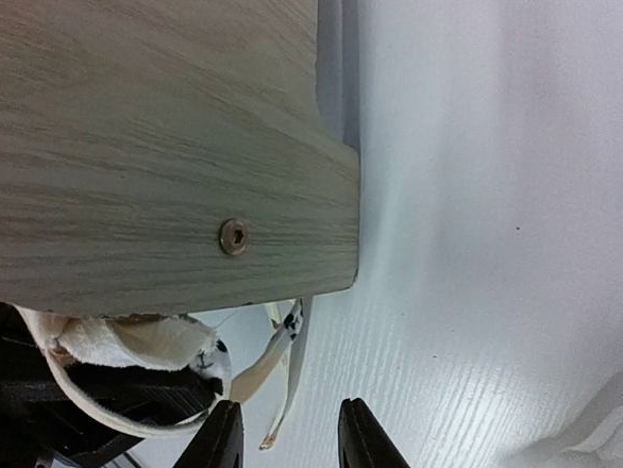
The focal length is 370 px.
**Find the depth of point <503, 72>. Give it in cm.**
16.1cm.

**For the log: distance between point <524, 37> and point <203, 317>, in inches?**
11.0in.

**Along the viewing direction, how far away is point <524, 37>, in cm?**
15.3cm.

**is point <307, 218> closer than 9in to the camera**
Yep.

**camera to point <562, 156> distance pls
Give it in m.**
0.145m.

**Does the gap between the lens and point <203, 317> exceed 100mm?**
Yep.

